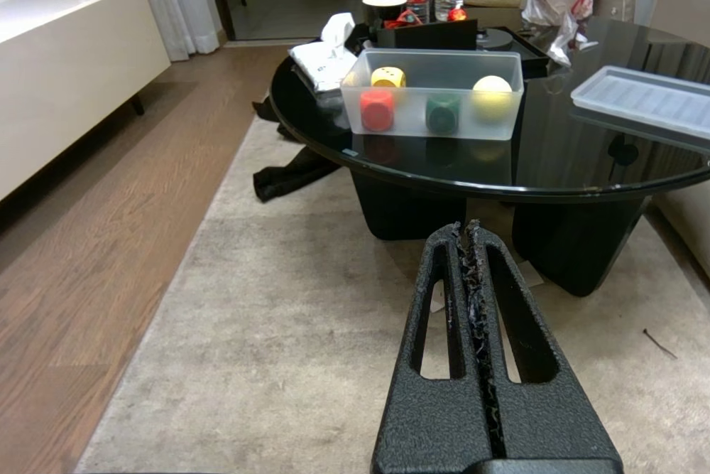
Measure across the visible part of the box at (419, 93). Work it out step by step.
True size ≈ 24.9 cm
Opposite edges: (342, 91), (521, 96)
Apparent size = √((521 − 342)² + (96 − 91)²) = 179 px
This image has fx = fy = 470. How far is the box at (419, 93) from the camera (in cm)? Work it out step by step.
Depth = focal length × true size ÷ apparent size = 470 × 24.9 ÷ 179 = 65.4 cm
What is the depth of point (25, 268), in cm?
111.4
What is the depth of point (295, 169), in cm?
136.5
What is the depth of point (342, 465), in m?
0.735
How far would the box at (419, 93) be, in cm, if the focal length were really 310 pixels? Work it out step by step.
Depth = focal length × true size ÷ apparent size = 310 × 24.9 ÷ 179 = 43.1 cm
